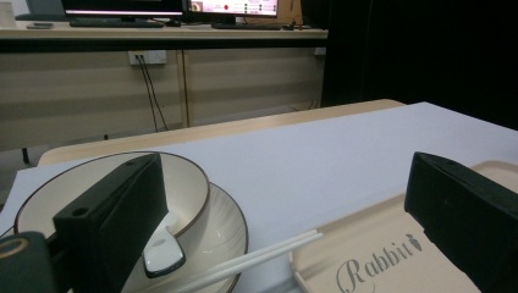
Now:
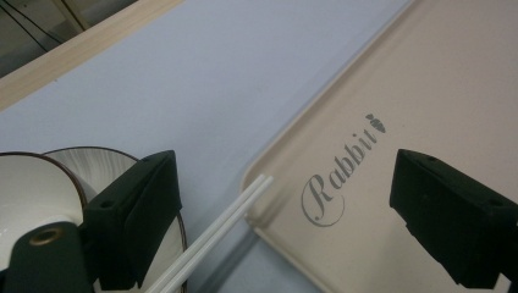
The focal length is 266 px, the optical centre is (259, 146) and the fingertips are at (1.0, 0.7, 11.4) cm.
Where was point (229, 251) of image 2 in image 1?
[267, 288]
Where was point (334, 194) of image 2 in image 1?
[366, 279]
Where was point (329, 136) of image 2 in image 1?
[371, 237]
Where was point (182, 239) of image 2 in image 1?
[245, 243]
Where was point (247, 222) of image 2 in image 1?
[290, 267]
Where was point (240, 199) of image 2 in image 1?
[292, 239]
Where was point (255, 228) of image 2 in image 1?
[296, 273]
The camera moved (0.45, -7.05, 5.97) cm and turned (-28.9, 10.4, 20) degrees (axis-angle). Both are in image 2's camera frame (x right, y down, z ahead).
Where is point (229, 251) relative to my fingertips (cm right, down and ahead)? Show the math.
Match in image 1: (267, 288)
Lens distortion: small
Corrected for the turn = (267, 288) rotated by (28.9, -10.4, -20) degrees = (241, 143)
Shift in y = 143 − 251 = -108 px
Pixels from centre = 143 − 146 = -3 px
Depth = (focal length × move down − pixels from centre × move ahead) / shift = (266 × (-7.05) − (-3) × 5.97) / (-108) = (-1875.3 − (-17.91)) / (-108) = -1857.39 / (-108) = 17.2 cm
Right of the camera = (x − centre x) × depth / focal length = (229 − 259) × 17.2 / 266 = -1.9 cm
Down from the camera = (y − centre y) × depth / focal length = (251 − 146) × 17.2 / 266 = 6.8 cm
Offset = (right, down, depth) − fingertips = (-1.9, 6.8, 17.2) − (1.0, 0.7, 11.4) = (-2.9, 6.1, 5.8) cm
Between the fingers? no
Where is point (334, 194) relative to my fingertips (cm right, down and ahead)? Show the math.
Match in image 1: (366, 279)
Lens distortion: small
Corrected for the turn = (366, 279) rotated by (28.9, -10.4, -20) degrees = (319, 104)
Shift in y = 104 − 194 = -90 px
Pixels from centre = 104 − 146 = -42 px
Depth = (focal length × move down − pixels from centre × move ahead) / shift = (266 × (-7.05) − (-42) × 5.97) / (-90) = (-1875.3 − (-250.74)) / (-90) = -1624.56 / (-90) = 18.1 cm
Right of the camera = (x − centre x) × depth / focal length = (334 − 259) × 18.1 / 266 = 5.1 cm
Down from the camera = (y − centre y) × depth / focal length = (194 − 146) × 18.1 / 266 = 3.3 cm
Offset = (right, down, depth) − fingertips = (5.1, 3.3, 18.1) − (1.0, 0.7, 11.4) = (4.1, 2.6, 6.7) cm
Between the fingers? no
